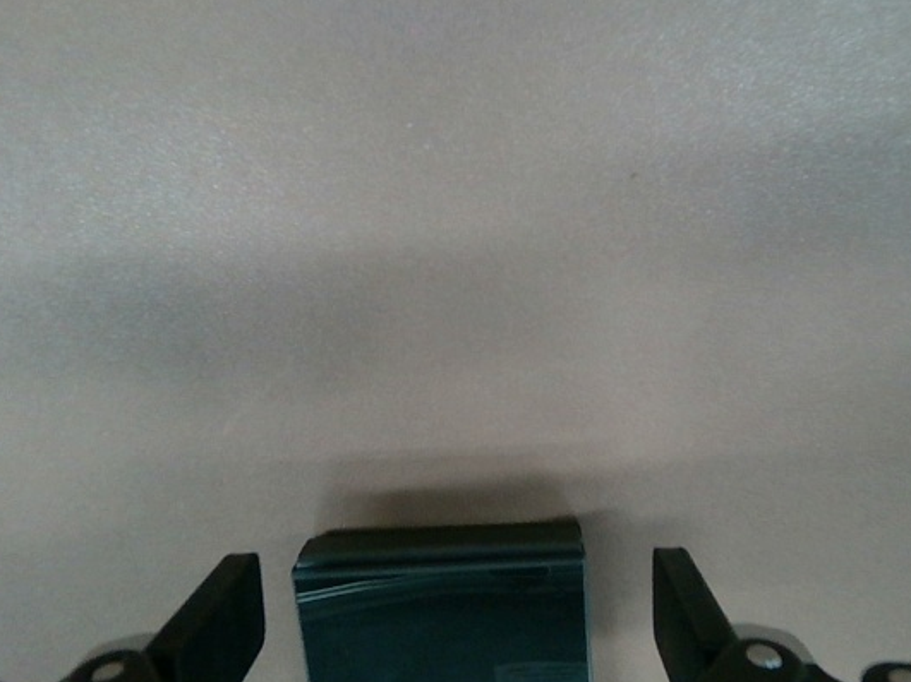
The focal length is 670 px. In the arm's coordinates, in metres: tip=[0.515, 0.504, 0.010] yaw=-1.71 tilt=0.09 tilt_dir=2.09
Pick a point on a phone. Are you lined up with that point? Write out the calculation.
Phone: pixel (443, 629)
Spot straight below the gripper: (458, 562)
Offset right in the image ≈ -0.002 m
Offset up in the image ≈ -0.011 m
Image right, in the arm's axes = (cos(yaw), sin(yaw)) = (cos(-1.71), sin(-1.71)) = (-0.139, -0.990)
Image up, in the arm's axes = (-sin(yaw), cos(yaw)) = (0.990, -0.139)
Move = offset right · image right + offset up · image up = -0.002 · (-0.139, -0.990) + (-0.011) · (0.990, -0.139) = (-0.011, 0.004) m
New position = tip + move = (0.515, 0.504) + (-0.011, 0.004) = (0.504, 0.508) m
Distance to move = √((-0.011)² + 0.004²) = 0.012 m
Lined up (within 0.02 m)? 0.012 < 0.02, so yes
